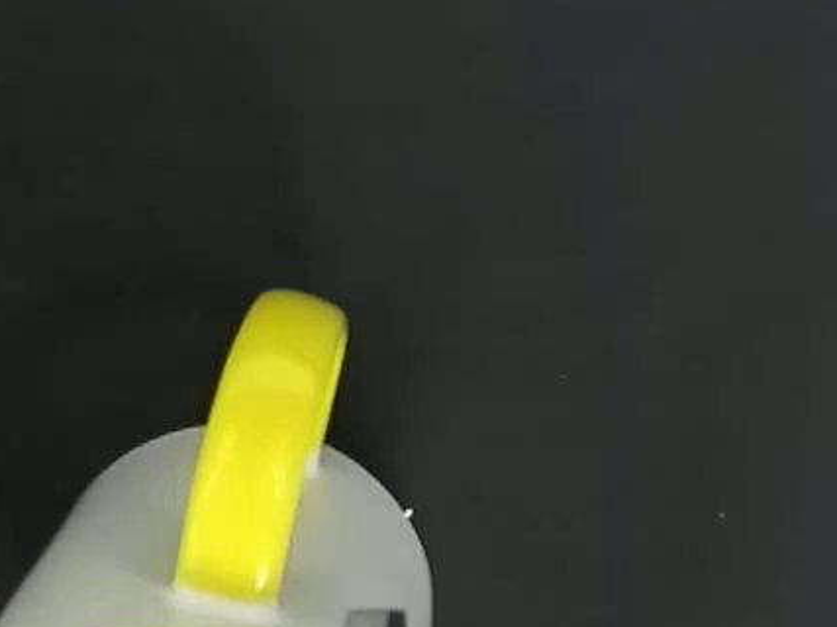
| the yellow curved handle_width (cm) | 1.6 |
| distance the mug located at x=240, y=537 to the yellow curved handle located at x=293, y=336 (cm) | 3.6 |
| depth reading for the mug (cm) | 19.6 |
